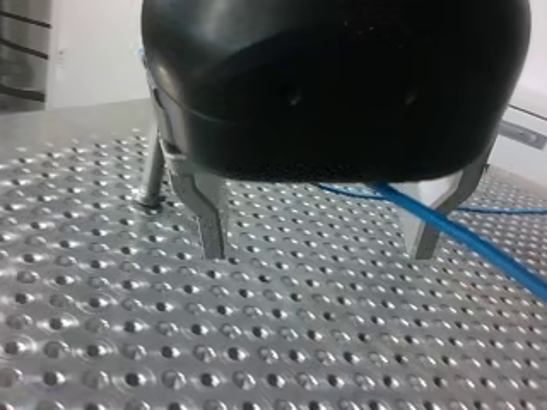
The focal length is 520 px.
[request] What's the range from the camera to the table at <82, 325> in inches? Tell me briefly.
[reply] I'd say 8.2 inches.
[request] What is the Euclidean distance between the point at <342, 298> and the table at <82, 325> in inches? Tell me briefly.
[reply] Around 5.4 inches, point to point.
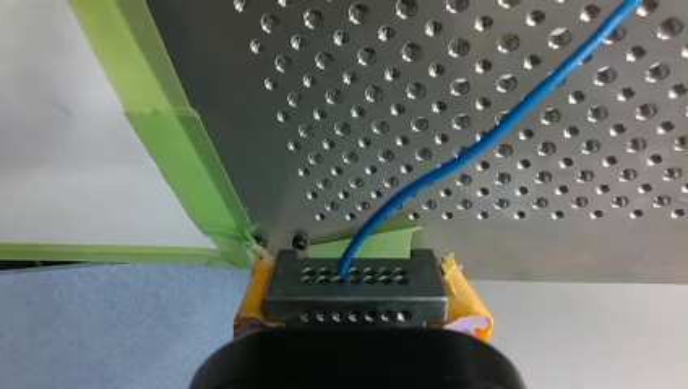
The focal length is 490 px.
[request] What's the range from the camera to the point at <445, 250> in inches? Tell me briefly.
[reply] I'd say 12.7 inches.
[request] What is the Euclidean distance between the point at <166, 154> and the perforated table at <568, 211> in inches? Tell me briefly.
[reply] Around 9.4 inches, point to point.
